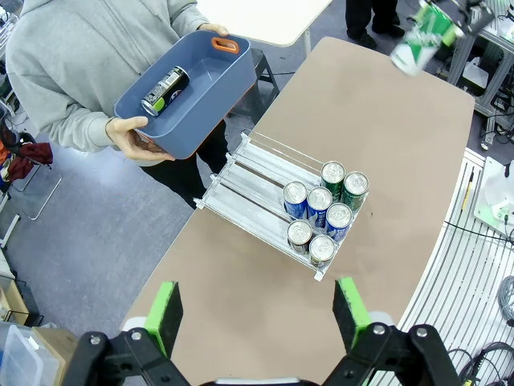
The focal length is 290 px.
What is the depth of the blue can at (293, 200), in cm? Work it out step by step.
Physical size ≈ 4.4 cm
Opposite edges: (284, 200), (306, 200)
Size in the image = 306 - 284 = 22 px
Distance from the camera = focal length * physical size / size in the image = 290 * 4.4 / 22 = 58.0 cm
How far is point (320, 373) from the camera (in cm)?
56.6
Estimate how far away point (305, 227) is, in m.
0.57
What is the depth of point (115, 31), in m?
0.50
